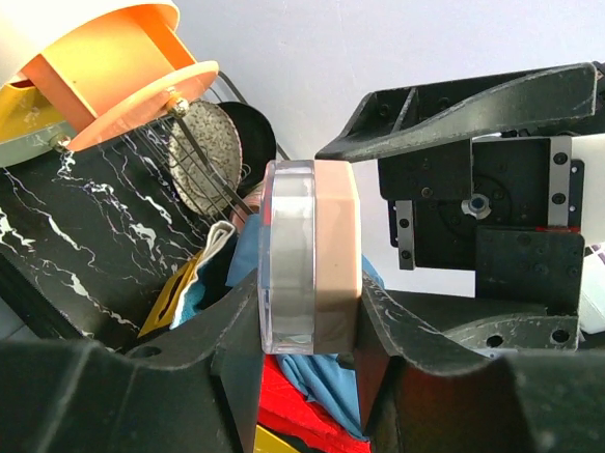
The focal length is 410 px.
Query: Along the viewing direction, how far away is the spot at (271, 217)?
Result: 12cm
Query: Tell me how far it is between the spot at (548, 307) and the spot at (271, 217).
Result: 17cm
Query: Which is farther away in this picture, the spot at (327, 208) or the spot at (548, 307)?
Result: the spot at (548, 307)
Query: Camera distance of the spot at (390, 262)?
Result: 90cm
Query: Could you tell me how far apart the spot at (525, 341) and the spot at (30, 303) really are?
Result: 33cm
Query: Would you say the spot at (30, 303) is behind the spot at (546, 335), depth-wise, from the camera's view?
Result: yes
